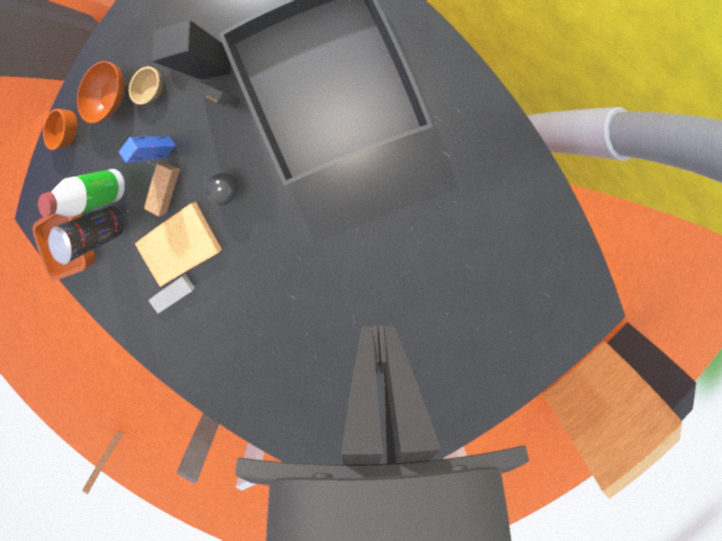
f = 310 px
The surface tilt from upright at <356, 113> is 90°.
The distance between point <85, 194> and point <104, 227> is 68 mm.
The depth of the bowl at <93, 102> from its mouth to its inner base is 36 mm.
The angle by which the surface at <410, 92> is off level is 87°.
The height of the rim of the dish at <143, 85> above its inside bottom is 21 mm.
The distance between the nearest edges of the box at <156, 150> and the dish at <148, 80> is 59 mm.
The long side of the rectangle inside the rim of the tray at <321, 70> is 207 mm.
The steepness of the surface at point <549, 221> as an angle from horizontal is 0°.
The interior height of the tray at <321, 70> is 43 mm.
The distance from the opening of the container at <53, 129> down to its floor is 27 mm.
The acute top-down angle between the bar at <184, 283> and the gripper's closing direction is 28°.
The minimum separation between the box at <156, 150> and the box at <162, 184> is 7 mm.
